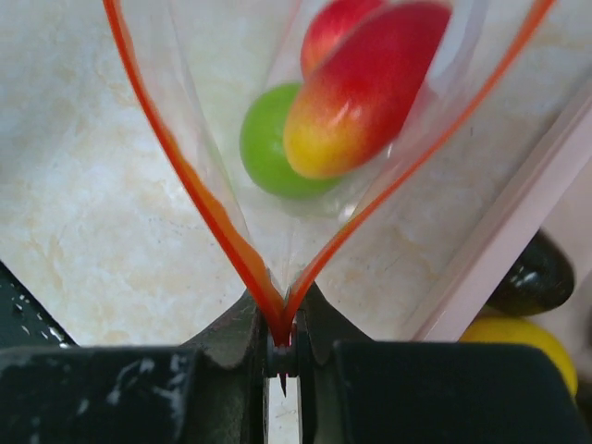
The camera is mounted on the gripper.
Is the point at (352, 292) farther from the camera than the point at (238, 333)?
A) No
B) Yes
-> B
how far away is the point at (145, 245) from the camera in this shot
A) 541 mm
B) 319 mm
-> B
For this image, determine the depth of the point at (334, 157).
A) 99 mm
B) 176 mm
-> B
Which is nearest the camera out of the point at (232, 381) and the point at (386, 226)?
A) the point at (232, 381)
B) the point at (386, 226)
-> A
